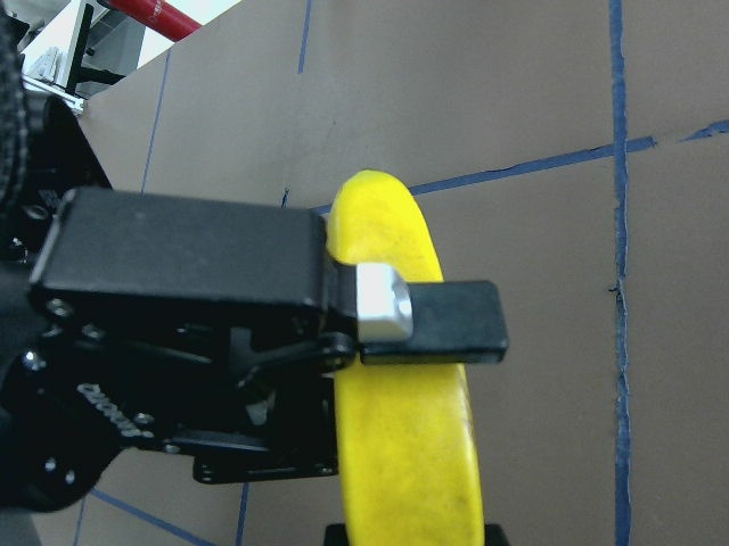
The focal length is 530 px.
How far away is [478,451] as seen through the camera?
0.426 m

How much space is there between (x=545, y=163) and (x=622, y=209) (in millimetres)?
79

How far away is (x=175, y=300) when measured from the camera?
0.353 feet

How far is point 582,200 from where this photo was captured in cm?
41.7

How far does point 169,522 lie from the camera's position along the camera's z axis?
67.2cm

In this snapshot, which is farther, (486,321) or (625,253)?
(625,253)

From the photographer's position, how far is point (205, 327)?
0.390 feet

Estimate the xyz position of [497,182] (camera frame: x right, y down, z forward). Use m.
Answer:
(0.118, -0.080, 0.471)

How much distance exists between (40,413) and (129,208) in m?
0.068

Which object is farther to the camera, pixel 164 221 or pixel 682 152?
pixel 682 152

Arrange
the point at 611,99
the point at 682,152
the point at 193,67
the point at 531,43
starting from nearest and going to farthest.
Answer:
1. the point at 682,152
2. the point at 611,99
3. the point at 531,43
4. the point at 193,67

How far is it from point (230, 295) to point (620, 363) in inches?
13.46

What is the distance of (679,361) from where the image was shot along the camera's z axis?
1.148 feet

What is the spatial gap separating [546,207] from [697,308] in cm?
13.6

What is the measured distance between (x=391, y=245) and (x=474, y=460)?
0.056 m

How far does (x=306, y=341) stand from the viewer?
12.5cm

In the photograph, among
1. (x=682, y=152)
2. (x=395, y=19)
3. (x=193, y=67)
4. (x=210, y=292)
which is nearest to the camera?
(x=210, y=292)

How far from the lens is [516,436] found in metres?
0.409

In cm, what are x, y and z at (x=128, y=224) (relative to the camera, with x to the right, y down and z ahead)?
(-5.1, -1.0, 11.3)

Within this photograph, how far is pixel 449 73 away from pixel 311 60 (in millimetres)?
238

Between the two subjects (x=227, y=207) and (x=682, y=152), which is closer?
(x=227, y=207)

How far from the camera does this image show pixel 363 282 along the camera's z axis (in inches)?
4.90

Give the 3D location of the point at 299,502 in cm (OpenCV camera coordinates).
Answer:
(-6.8, 23.7, 53.9)
